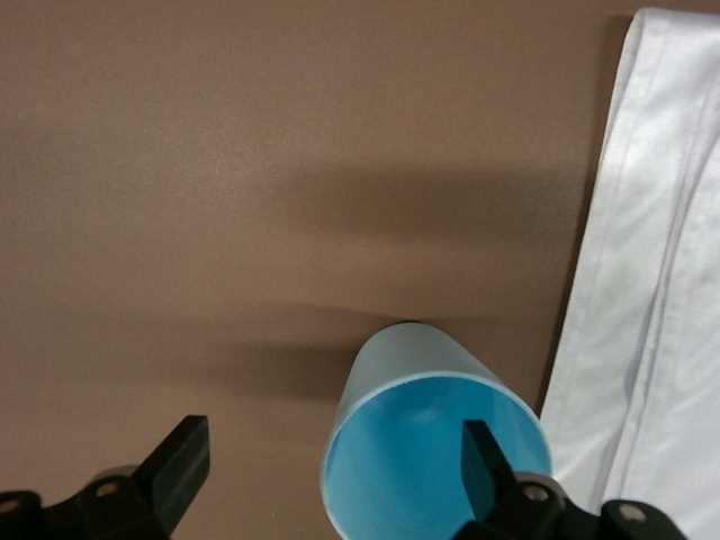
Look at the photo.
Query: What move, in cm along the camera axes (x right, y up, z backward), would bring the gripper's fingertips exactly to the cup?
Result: 2.2, -2.6, -2.2
